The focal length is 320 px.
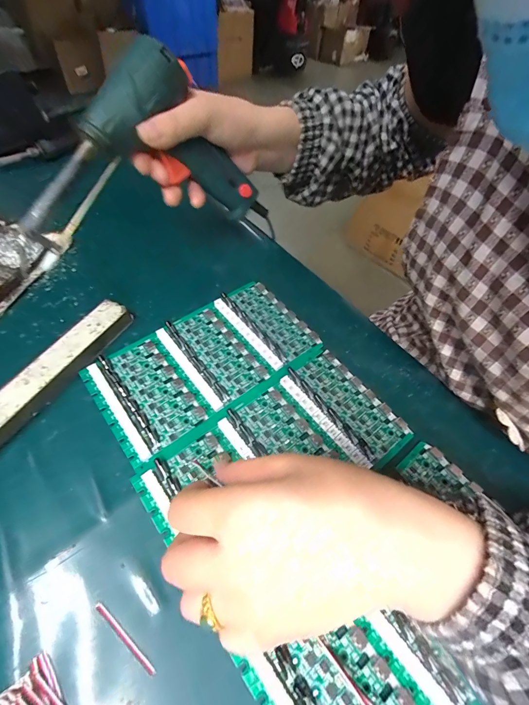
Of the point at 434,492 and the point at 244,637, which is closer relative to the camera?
the point at 244,637

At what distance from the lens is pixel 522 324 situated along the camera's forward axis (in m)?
0.20

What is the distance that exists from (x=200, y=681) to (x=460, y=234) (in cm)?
30.5

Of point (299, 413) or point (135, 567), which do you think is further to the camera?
point (299, 413)

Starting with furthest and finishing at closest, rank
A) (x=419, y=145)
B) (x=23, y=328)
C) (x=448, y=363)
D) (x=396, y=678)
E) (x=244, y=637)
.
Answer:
(x=419, y=145), (x=23, y=328), (x=448, y=363), (x=396, y=678), (x=244, y=637)

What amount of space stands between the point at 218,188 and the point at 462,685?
390 millimetres

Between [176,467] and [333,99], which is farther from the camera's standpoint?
[333,99]

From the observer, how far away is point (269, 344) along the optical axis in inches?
11.66

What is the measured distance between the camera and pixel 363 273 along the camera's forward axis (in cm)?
196.0

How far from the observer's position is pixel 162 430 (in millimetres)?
249

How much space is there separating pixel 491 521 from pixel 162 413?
21.5 cm

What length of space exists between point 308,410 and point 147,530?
14.1 centimetres

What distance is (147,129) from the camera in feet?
0.78

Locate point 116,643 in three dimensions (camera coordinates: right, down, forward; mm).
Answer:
(-82, 162, 180)

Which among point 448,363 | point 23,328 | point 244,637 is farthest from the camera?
point 23,328

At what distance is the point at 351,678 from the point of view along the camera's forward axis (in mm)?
175

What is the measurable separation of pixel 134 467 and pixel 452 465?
0.23m

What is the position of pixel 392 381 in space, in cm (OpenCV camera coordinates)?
(11.3, 2.6, 28.5)

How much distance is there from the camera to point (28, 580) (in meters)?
0.19

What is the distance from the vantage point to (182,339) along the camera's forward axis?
0.30 m

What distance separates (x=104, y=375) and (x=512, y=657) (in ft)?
0.94

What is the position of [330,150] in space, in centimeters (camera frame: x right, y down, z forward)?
(6.5, -19.7, 31.7)

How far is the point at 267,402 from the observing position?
26.6cm
